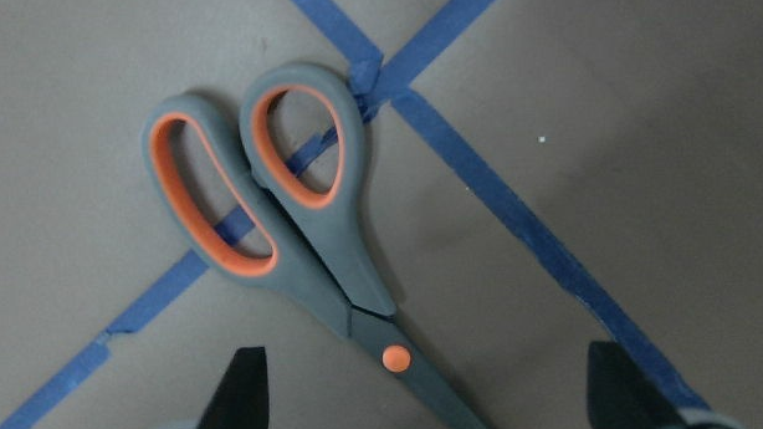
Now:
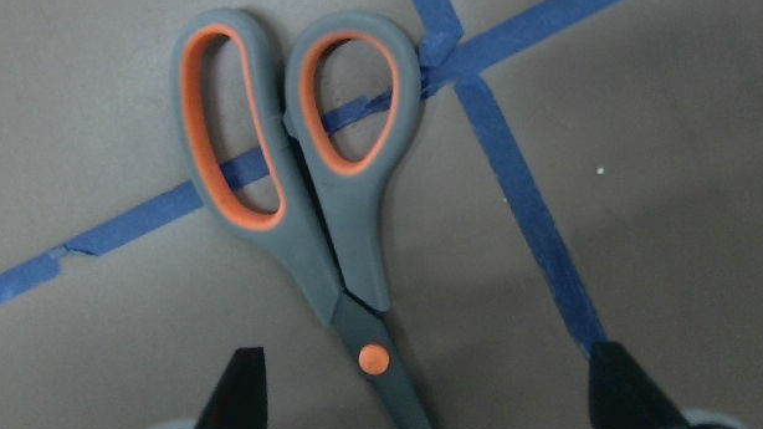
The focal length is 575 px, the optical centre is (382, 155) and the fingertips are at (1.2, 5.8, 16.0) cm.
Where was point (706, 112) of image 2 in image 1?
[621, 60]
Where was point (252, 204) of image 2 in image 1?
[252, 253]
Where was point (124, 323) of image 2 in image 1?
[176, 384]
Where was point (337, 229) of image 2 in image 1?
[327, 255]
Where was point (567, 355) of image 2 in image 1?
[569, 308]
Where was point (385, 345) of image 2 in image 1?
[402, 343]
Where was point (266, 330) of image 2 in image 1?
[297, 357]
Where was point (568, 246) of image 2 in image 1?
[537, 214]
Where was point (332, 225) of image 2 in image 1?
[322, 253]
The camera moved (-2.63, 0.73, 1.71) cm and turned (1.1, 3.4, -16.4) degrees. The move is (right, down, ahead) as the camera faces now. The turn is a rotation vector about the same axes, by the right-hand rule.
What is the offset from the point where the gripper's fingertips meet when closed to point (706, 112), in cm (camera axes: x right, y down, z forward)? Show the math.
Same point in image 1: (621, 60)
Lens distortion: small
Without the rotation = (621, 60) rotated by (-1.1, -3.4, 16.4) degrees = (597, 138)
Parallax in x = 597 - 706 = -109 px
Pixels from centre = 597 - 382 = 215 px
Depth = (focal length * move right - pixels from centre * move ahead) / parallax = (575 * (-2.63) - 215 * 1.71) / (-109) = (-1512.25 - 367.65) / (-109) = -1879.9 / (-109) = 17.2 cm
Right of the camera = (x - centre x) * depth / focal length = (706 - 382) * 17.2 / 575 = 9.7 cm
Down from the camera = (y - centre y) * depth / focal length = (112 - 155) * 17.2 / 575 = -1.3 cm
From the fingertips = (right, down, depth) - fingertips = (9.7, -1.3, 17.2) - (1.2, 5.8, 16.0) = (8.5, -7.1, 1.2) cm
If I closed now, would that point be between the fingertips? no
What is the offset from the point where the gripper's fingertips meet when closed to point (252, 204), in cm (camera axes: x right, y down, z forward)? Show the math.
Same point in image 1: (252, 253)
Lens distortion: small
Without the rotation = (252, 253) rotated by (-1.1, -3.4, 16.4) degrees = (191, 220)
Parallax in x = 191 - 252 = -61 px
Pixels from centre = 191 - 382 = -191 px
Depth = (focal length * move right - pixels from centre * move ahead) / parallax = (575 * (-2.63) - (-191) * 1.71) / (-61) = (-1512.25 - (-326.61)) / (-61) = -1185.64 / (-61) = 19.4 cm
Right of the camera = (x - centre x) * depth / focal length = (252 - 382) * 19.4 / 575 = -4.4 cm
Down from the camera = (y - centre y) * depth / focal length = (204 - 155) * 19.4 / 575 = 1.7 cm
From the fingertips = (right, down, depth) - fingertips = (-4.4, 1.7, 19.4) - (1.2, 5.8, 16.0) = (-5.6, -4.1, 3.4) cm
If I closed now, would that point be between the fingertips? no
